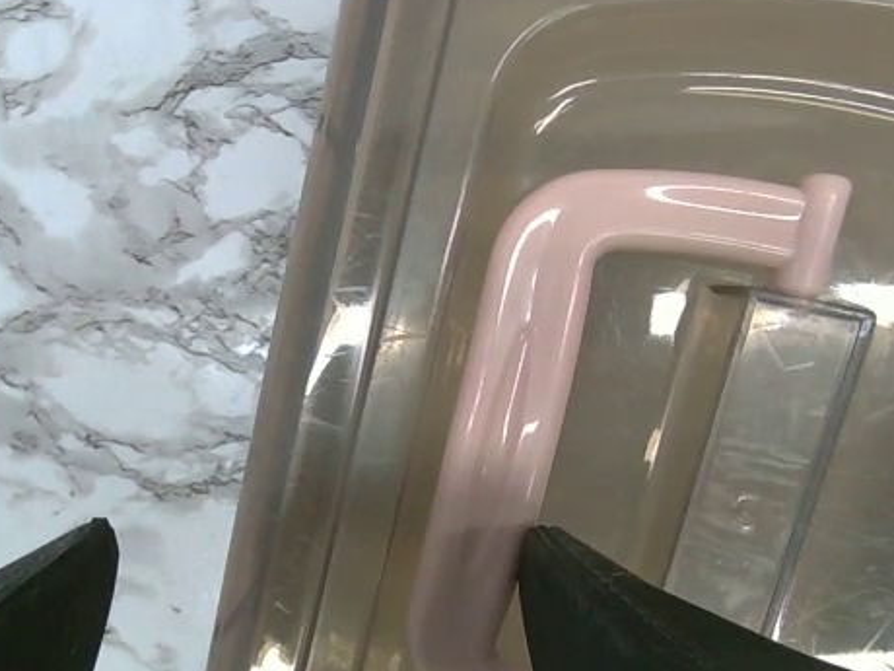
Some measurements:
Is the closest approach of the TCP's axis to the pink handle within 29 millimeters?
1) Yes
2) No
2

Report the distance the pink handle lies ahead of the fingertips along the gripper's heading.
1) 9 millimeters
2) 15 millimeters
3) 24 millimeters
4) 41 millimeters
4

